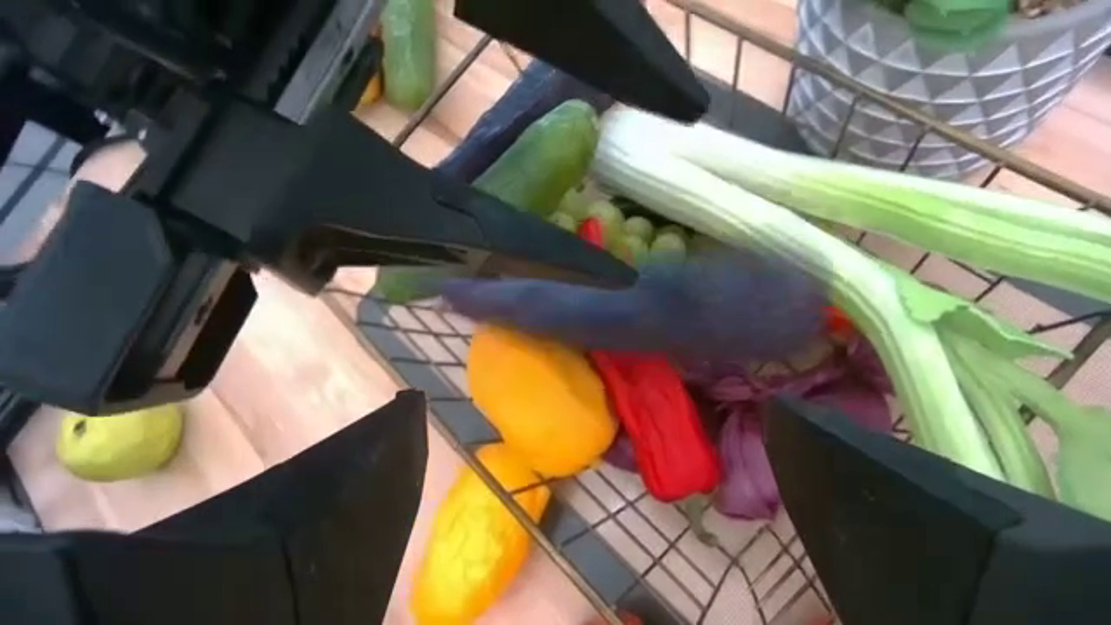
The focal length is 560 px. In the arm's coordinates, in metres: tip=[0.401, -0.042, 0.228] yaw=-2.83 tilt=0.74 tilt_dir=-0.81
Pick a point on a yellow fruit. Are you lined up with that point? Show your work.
Yellow fruit: at (540, 400)
Where the gripper would land, going straight down: (695, 453)
Gap right in the image ≈ -0.059 m
Gap up in the image ≈ 0.021 m
Image right, in the arm's axes = (cos(yaw), sin(yaw)) = (cos(-2.83), sin(-2.83)) = (-0.952, -0.307)
Image up, in the arm's axes = (-sin(yaw), cos(yaw)) = (0.307, -0.952)
Move = gap right · image right + gap up · image up = -0.059 · (-0.952, -0.307) + 0.021 · (0.307, -0.952) = (0.063, -0.002) m
New position = tip + move = (0.401, -0.042) + (0.063, -0.002) = (0.464, -0.044) m
Distance to move = √(0.063² + (-0.002)²) = 0.063 m
Lined up (within 0.02 m)? 0.063 ≥ 0.02, so no
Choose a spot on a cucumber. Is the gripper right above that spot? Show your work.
Cucumber: at (540, 157)
Where the gripper would land, going straight down: (695, 453)
Gap right in the image ≈ -0.054 m
Gap up in the image ≈ 0.127 m
Image right, in the arm's axes = (cos(yaw), sin(yaw)) = (cos(-2.83), sin(-2.83)) = (-0.952, -0.307)
Image up, in the arm's axes = (-sin(yaw), cos(yaw)) = (0.307, -0.952)
Move = gap right · image right + gap up · image up = -0.054 · (-0.952, -0.307) + 0.127 · (0.307, -0.952) = (0.090, -0.104) m
New position = tip + move = (0.401, -0.042) + (0.090, -0.104) = (0.491, -0.146) m
Distance to move = √(0.090² + (-0.104)²) = 0.138 m
Lined up (within 0.02 m)? 0.138 ≥ 0.02, so no
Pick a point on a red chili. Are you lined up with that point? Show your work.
Red chili: at (660, 426)
Where the gripper would land, going straight down: (695, 453)
Gap right in the image ≈ -0.013 m
Gap up in the image ≈ 0.011 m
Image right, in the arm's axes = (cos(yaw), sin(yaw)) = (cos(-2.83), sin(-2.83)) = (-0.952, -0.307)
Image up, in the arm's axes = (-sin(yaw), cos(yaw)) = (0.307, -0.952)
Move = gap right · image right + gap up · image up = -0.013 · (-0.952, -0.307) + 0.011 · (0.307, -0.952) = (0.016, -0.006) m
New position = tip + move = (0.401, -0.042) + (0.016, -0.006) = (0.417, -0.048) m
Distance to move = √(0.016² + (-0.006)²) = 0.017 m
Lined up (within 0.02 m)? 0.017 < 0.02, so yes
